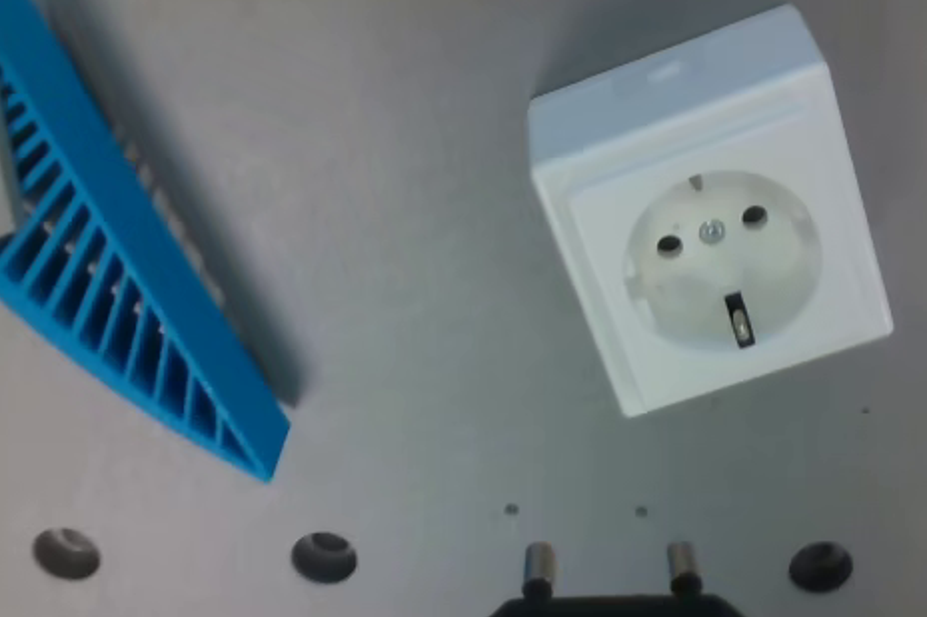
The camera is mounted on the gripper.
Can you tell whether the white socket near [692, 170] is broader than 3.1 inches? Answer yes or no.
No

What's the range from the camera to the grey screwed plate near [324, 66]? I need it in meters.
0.274 meters

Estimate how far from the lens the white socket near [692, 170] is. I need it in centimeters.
23.5 centimeters

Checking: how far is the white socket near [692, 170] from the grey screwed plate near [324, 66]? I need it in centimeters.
9.3 centimeters

